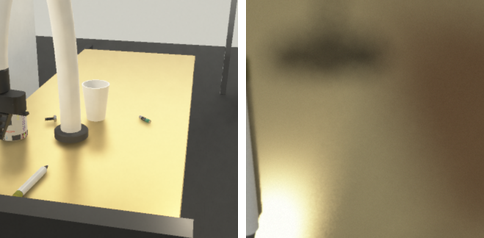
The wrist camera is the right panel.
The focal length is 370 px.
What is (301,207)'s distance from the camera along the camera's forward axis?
250 millimetres

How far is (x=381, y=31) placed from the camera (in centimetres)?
20.6

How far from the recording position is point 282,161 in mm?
235

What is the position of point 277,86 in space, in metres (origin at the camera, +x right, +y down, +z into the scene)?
(-0.052, -0.019, 0.214)

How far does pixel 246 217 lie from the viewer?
0.23 metres

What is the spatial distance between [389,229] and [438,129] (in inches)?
3.28

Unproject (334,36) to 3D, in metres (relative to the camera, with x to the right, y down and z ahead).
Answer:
(-0.017, -0.047, 0.205)

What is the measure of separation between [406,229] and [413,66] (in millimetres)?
119

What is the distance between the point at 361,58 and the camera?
0.21 meters

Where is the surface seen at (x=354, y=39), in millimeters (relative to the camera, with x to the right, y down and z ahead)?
(-6, -45, 207)

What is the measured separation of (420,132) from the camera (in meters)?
0.23

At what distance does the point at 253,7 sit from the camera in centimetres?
19.5

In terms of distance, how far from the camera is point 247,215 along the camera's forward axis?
0.759ft

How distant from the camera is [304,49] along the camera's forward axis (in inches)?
8.14

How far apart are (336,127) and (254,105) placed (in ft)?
0.17
